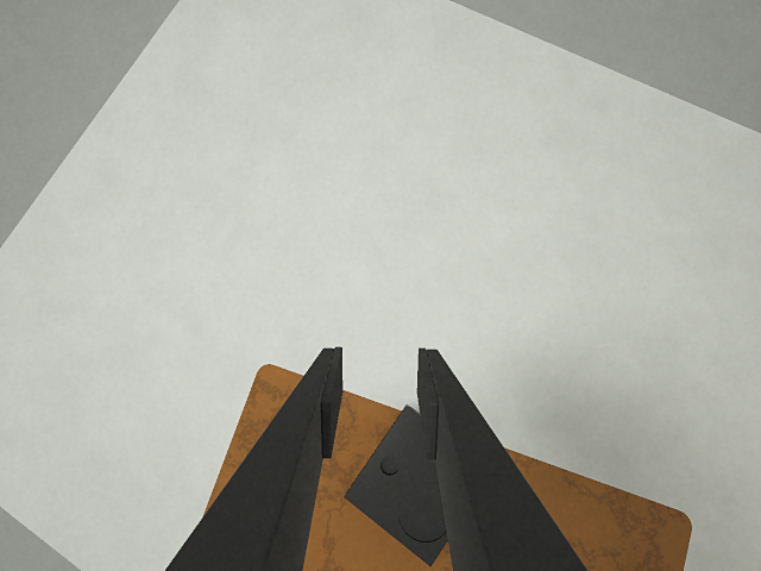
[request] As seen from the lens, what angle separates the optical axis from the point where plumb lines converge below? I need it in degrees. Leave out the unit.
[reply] 12
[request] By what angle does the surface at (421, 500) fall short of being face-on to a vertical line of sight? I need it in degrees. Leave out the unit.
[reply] 0
